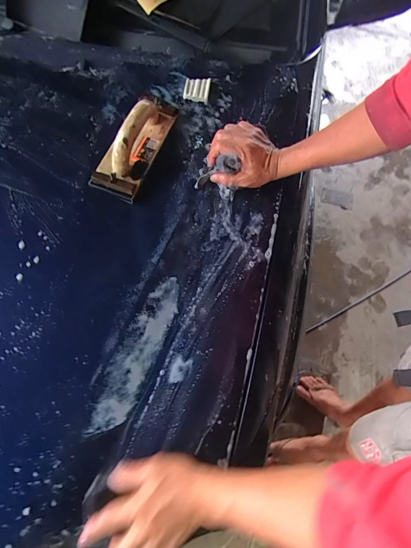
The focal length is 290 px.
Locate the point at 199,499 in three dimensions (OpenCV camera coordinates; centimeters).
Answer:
(-0.8, 27.6, 35.8)

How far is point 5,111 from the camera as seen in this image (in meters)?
0.60

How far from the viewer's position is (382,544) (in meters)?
0.23

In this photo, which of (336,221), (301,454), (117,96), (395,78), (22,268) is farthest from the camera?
(336,221)

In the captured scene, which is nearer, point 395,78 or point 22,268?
point 395,78

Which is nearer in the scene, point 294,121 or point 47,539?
point 47,539

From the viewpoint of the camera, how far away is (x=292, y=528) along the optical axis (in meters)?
0.29

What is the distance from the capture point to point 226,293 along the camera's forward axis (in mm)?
509

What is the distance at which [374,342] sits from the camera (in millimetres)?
1774

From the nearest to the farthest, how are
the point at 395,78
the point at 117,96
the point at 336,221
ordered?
1. the point at 395,78
2. the point at 117,96
3. the point at 336,221

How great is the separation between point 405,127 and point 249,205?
10.15 inches

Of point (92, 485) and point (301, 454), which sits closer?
point (92, 485)

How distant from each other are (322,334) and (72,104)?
1680 mm

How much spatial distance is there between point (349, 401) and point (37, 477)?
63.34 inches

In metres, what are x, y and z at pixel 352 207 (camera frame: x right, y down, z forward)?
(1.173, -0.532, 2.336)

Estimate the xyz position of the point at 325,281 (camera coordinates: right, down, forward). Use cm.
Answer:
(79.6, 5.3, 194.2)

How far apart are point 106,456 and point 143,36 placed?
0.91 meters

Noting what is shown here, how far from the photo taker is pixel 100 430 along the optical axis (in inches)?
17.01

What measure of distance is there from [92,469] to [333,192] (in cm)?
248.2

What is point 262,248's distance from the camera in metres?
0.54

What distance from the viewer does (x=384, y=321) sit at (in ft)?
6.05

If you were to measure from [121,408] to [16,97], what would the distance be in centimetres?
65.5

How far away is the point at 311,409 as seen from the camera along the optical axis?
1.09m
